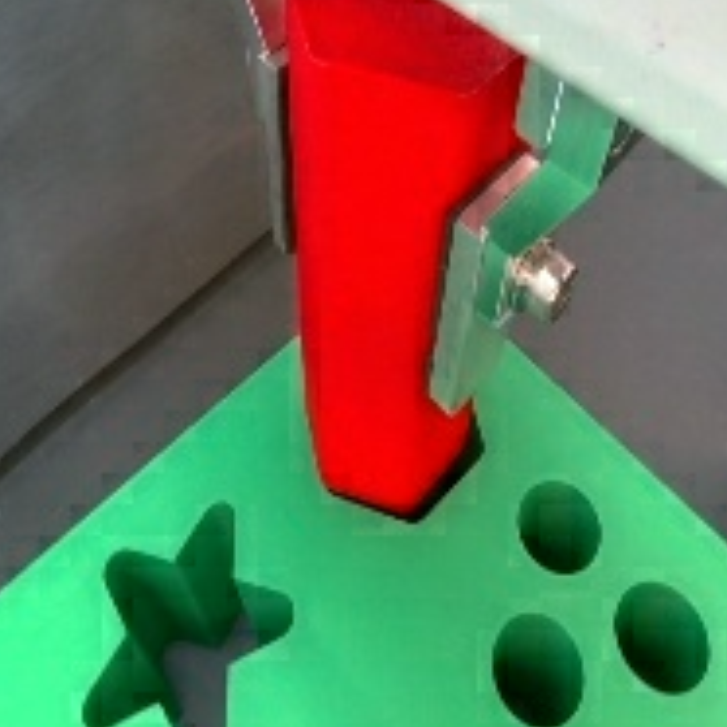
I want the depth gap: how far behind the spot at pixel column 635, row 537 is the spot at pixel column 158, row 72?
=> About 11.9 centimetres.
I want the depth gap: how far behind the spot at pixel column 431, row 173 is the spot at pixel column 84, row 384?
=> About 15.6 centimetres.
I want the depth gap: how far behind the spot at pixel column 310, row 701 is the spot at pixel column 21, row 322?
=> About 10.6 centimetres.
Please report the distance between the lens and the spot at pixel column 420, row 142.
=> About 10.5 centimetres.
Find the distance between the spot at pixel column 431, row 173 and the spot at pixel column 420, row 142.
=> About 0.5 centimetres.
